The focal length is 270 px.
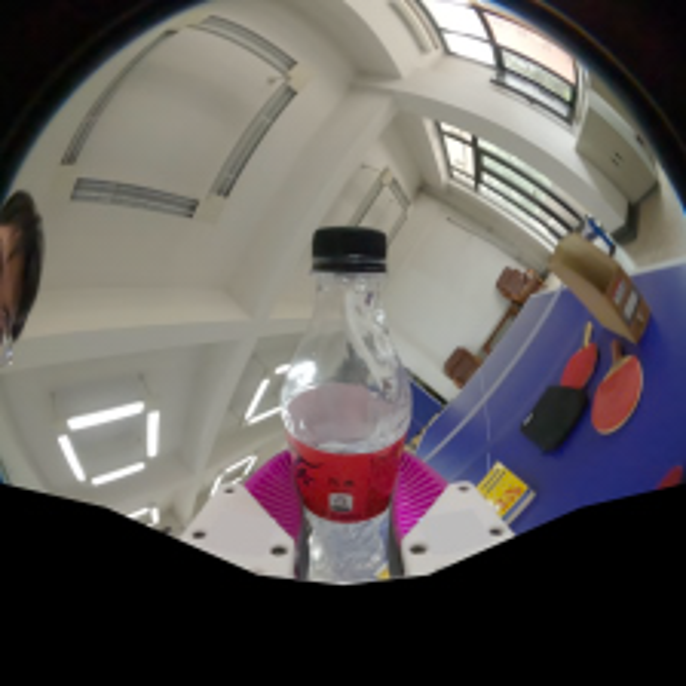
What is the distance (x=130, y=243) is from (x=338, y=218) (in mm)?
3245

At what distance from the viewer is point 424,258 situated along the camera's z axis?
6.00 m

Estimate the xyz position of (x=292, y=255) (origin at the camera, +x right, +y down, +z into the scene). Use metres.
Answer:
(-0.611, -1.035, 3.060)

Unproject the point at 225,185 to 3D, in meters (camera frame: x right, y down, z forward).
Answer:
(-1.014, -1.343, 1.837)

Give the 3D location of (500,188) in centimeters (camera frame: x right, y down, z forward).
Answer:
(299.1, -292.5, 378.4)

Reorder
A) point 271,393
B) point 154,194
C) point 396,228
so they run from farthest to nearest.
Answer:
1. point 271,393
2. point 396,228
3. point 154,194

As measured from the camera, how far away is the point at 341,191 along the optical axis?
3718 mm

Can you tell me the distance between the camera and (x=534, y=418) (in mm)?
607

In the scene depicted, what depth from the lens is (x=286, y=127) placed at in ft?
7.11

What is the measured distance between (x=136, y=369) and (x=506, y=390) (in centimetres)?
387.2

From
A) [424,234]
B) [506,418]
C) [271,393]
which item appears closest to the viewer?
[506,418]

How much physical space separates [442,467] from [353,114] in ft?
11.71

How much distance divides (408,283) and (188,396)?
5331 mm

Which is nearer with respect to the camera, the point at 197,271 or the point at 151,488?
the point at 197,271

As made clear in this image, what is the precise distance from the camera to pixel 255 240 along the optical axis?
3.04m

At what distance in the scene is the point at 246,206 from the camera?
8.801 ft

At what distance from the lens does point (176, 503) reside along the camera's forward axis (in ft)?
17.26

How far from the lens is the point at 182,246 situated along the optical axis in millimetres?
2365

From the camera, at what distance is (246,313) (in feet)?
10.60

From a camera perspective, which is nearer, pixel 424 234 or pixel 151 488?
pixel 151 488

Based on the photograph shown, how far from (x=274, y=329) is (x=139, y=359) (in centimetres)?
200.1

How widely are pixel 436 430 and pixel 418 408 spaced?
4336 millimetres

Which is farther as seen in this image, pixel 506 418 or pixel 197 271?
pixel 197 271
